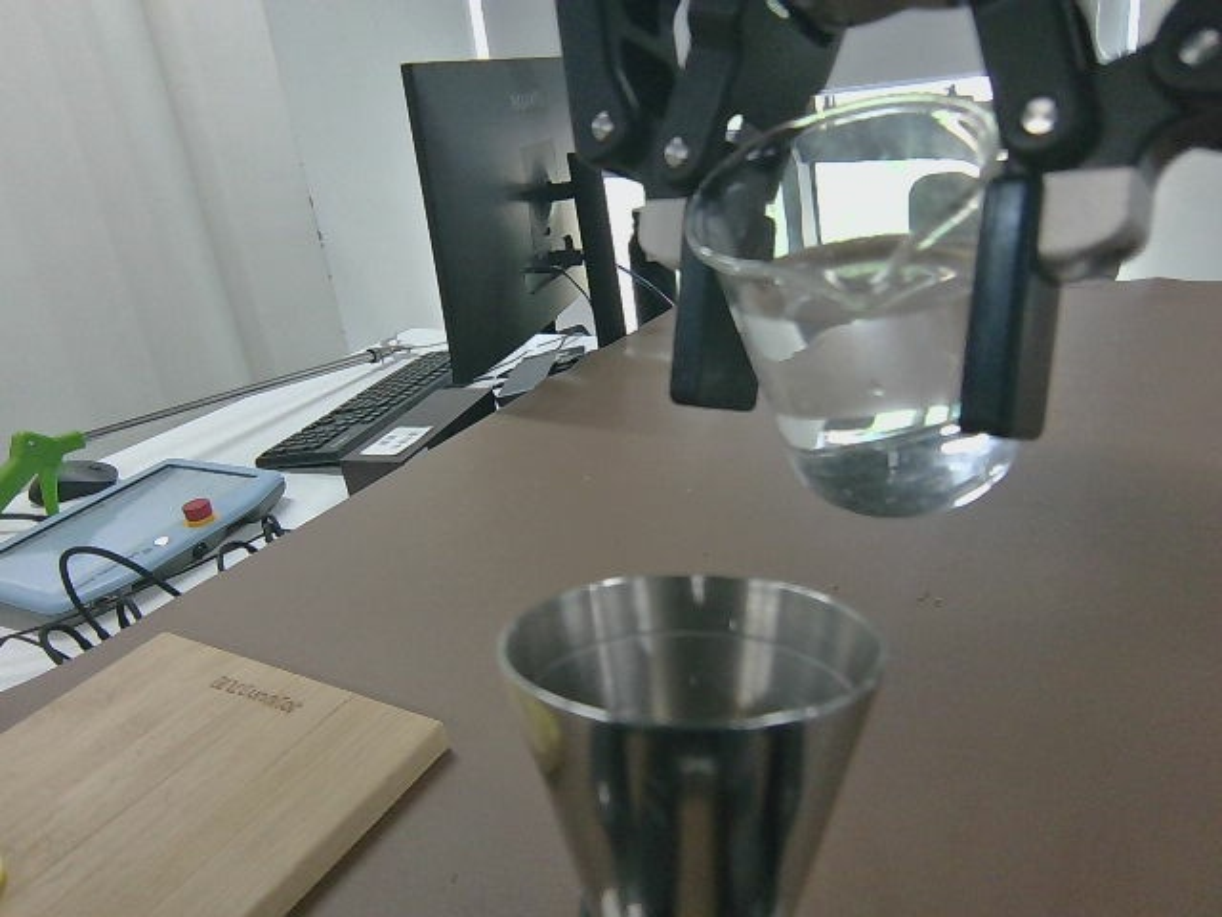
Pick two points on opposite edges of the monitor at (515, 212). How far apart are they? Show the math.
Actual size ~ 31.1 cm
Opposite edges: (490, 61), (536, 330)
Size in pixels = sqrt((536 - 490)**2 + (330 - 61)**2) = 273 px
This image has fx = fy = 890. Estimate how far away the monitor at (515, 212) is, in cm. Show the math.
Depth = focal length * actual size / size in pixels = 890 * 31.1 / 273 = 101.4 cm
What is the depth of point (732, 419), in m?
0.846
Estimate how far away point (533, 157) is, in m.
1.099
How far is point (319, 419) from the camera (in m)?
1.264
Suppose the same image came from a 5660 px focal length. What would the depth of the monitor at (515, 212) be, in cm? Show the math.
Depth = focal length * actual size / size in pixels = 5660 * 31.1 / 273 = 644.8 cm
